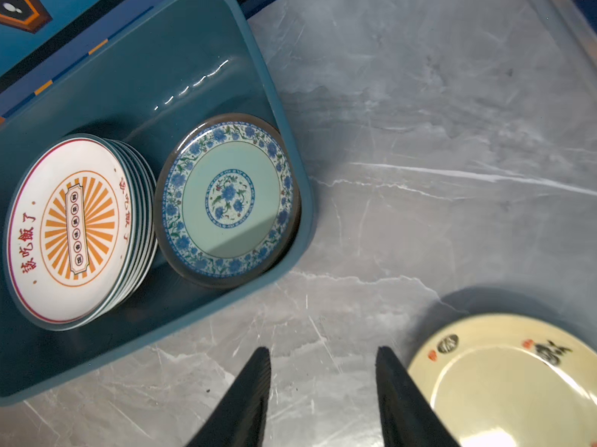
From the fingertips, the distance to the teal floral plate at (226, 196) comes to 19.0cm.
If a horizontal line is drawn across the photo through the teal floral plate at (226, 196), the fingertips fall below it.
